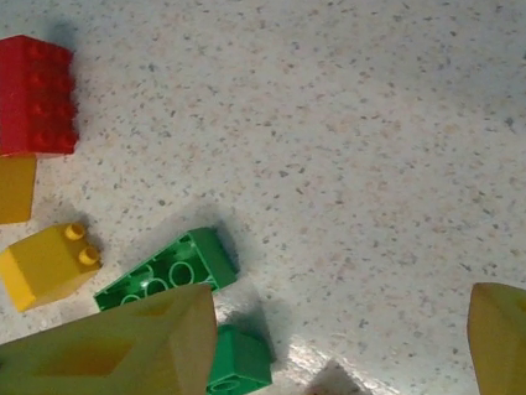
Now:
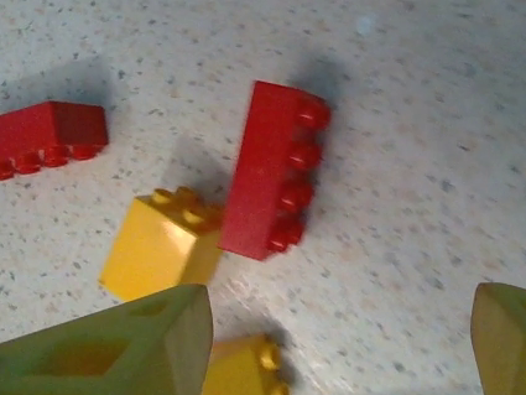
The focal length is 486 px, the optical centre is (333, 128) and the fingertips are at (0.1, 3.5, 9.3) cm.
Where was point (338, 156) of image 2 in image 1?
[85, 81]
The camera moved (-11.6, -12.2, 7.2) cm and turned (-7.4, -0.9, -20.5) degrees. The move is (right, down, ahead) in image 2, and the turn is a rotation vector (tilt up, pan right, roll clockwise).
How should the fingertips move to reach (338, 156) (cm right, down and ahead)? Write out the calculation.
Match in image 1: (85, 81)
Lens distortion: small
With the camera's turn undone = (85, 81) rotated by (7.4, 0.9, 20.5) degrees = (131, -67)
Disparity in y = -67 − 156 = -223 px
Pixels from centre = -67 − 128 = -195 px
Depth = (focal length × move down − pixels from centre × move ahead) / disparity = (486 × (-12.2) − (-195) × 7.2) / (-223) = (-5929.2 − (-1404)) / (-223) = -4525.2 / (-223) = 20.3 cm
Right of the camera = (x − centre x) × depth / focal length = (338 − 333) × 20.3 / 486 = 0.2 cm
Down from the camera = (y − centre y) × depth / focal length = (156 − 128) × 20.3 / 486 = 1.2 cm
Offset = (right, down, depth) − fingertips = (0.2, 1.2, 20.3) − (0.1, 3.5, 9.3) = (0.1, -2.3, 11.0) cm
Is that point where the fingertips would close? no
